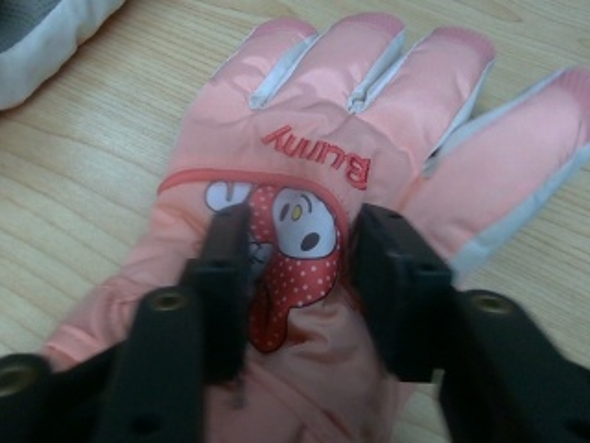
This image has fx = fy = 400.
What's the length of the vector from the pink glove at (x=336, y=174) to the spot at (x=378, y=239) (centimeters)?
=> 2.3 centimeters
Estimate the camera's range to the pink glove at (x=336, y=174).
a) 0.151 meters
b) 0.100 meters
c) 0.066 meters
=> b
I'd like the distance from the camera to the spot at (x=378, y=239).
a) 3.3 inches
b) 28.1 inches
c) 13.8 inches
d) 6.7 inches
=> a
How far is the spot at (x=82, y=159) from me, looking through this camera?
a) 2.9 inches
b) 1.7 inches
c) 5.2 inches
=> c
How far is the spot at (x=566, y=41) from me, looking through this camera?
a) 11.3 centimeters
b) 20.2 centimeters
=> b
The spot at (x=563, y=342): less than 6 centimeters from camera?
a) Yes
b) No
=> b
